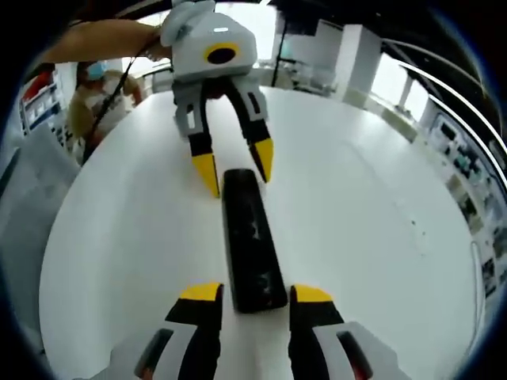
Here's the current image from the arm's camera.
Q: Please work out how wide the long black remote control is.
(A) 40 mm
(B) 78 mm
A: A
